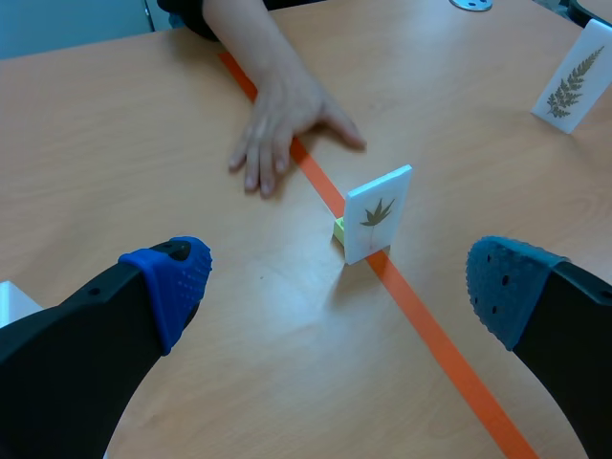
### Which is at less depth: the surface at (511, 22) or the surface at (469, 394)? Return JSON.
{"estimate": "surface at (469, 394)"}

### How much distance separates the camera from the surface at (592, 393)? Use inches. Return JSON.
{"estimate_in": 3.0}

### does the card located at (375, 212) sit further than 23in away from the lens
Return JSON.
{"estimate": false}

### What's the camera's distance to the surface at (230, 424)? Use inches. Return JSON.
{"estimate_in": 10.0}

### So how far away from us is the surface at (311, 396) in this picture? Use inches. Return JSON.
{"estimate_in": 10.6}

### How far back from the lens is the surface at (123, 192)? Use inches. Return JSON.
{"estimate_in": 14.5}

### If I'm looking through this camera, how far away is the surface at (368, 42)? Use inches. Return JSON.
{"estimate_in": 22.3}

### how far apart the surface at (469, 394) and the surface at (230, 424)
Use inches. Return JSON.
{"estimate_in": 6.8}

